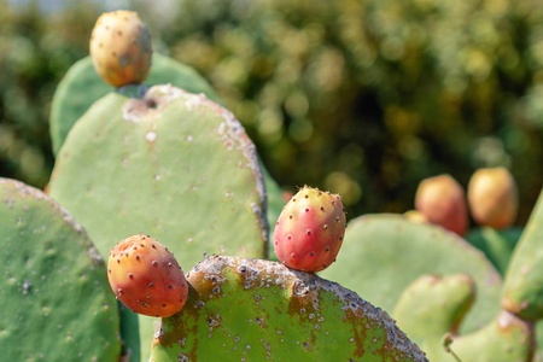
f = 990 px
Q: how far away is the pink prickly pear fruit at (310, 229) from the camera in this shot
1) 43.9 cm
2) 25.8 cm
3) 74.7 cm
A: 3
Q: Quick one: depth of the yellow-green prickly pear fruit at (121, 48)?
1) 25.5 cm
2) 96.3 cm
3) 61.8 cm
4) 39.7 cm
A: 2
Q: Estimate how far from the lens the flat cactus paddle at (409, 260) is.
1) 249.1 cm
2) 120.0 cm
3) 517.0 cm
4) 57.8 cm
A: 2
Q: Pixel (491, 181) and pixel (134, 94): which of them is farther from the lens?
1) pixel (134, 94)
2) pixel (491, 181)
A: 2
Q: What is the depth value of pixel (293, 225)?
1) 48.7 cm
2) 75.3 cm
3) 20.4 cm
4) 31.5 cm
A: 2
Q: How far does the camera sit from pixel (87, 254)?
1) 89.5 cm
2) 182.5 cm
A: 1
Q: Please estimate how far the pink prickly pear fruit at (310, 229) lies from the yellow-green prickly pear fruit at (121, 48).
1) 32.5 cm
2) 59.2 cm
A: 1
